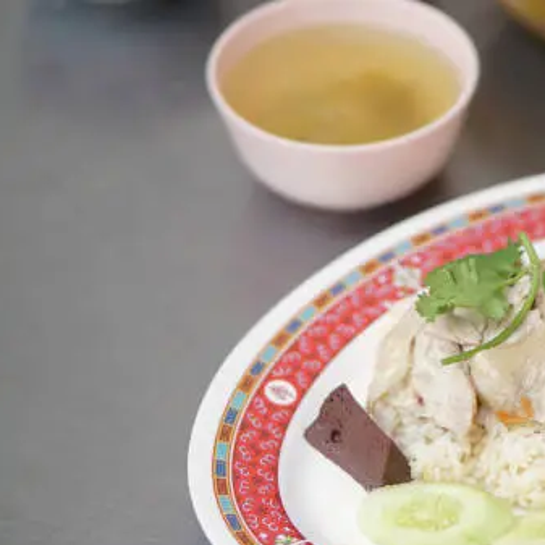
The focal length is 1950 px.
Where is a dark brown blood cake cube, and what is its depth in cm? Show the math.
Position in the image: (356, 442)
Edges: (322, 408), (403, 482)
Apparent size = sqrt((403 - 322)^2 + (482 - 408)^2) = 110 px
Actual size: about 3.8 cm
Depth = focal length * actual size / apparent size = 1950 * 3.8 / 110 = 67.4 cm
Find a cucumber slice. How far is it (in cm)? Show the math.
Position in the image: (434, 519)
Edges: (359, 518), (513, 521)
Apparent size = sqrt((513 - 359)^2 + (521 - 518)^2) = 154 px
Actual size: about 5.1 cm
Depth = focal length * actual size / apparent size = 1950 * 5.1 / 154 = 64.6 cm
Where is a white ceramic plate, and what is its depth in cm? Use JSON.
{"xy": [338, 348], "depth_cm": 71.9}
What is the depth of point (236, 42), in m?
0.809
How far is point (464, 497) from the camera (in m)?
0.652
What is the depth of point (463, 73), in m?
0.802
